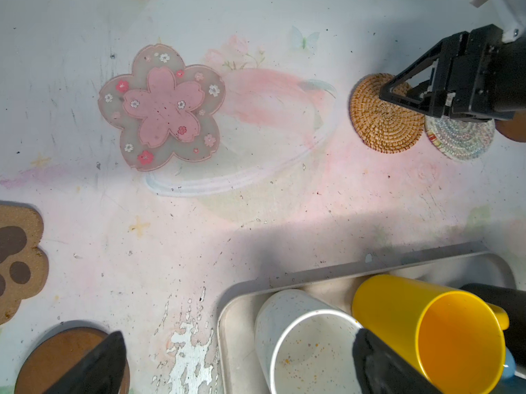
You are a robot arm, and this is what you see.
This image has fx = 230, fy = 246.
1. vertical offset, wrist-cam image, gripper line to the brown disc coaster at (59, 356)
Measure in inches.
Nudge it 6.4 inches down.
2. vertical offset, wrist-cam image, gripper line to the pink flower coaster at (162, 107)
Measure in inches.
Nudge it 2.0 inches up.
3. In order to align with the pink flower coaster at (162, 107), should the arm translate left or right?
Left, as far as I can tell.
4. how far do the fingers have to go forward to get to the pink flower coaster at (162, 107)
Measure in inches.
Estimated 9.7 inches.
5. Compute the lateral displacement of the brown disc coaster at (59, 356) from the center of the fingertips. Measure in inches.
From here, 7.6 inches to the left.
6. Please estimate how far the brown disc coaster at (59, 356) lies ahead of the gripper tips along its pointing axis. Measure in inches.
About 3.4 inches, forward only.
